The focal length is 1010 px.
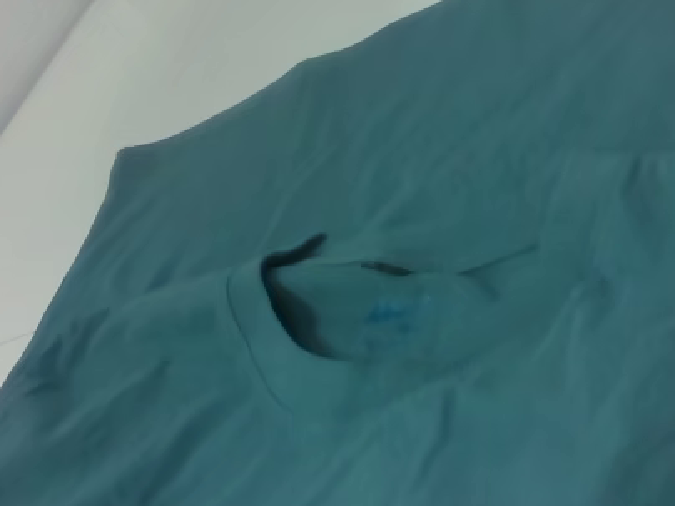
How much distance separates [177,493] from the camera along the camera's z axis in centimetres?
43.2

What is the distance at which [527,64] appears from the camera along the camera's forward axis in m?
0.483

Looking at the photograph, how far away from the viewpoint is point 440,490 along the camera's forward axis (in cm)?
33.4

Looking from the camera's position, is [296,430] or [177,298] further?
[177,298]

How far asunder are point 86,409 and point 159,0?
0.588m

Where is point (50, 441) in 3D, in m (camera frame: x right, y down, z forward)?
(-0.151, 0.100, 0.536)

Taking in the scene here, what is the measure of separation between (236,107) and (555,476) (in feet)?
1.471

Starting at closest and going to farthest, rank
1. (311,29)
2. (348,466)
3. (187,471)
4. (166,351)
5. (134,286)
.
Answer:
(348,466), (187,471), (166,351), (134,286), (311,29)

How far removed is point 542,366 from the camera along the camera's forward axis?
1.118ft

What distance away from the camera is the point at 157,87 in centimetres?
83.5

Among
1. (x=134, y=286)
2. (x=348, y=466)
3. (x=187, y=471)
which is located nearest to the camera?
(x=348, y=466)

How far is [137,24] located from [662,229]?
2.524 feet

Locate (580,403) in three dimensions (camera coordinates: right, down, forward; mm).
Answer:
(76, 47, 315)

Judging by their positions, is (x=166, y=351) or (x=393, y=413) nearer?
(x=393, y=413)

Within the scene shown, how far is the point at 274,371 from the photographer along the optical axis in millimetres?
447

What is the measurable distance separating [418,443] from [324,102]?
29.6 cm

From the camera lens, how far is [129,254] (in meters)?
0.641

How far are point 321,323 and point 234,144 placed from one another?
0.234 metres

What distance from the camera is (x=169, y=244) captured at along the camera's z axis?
61.3 cm

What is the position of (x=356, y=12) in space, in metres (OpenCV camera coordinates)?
(0.013, -0.157, 0.669)

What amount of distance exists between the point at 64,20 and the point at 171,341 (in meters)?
0.753

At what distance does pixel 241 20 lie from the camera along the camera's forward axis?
813 millimetres
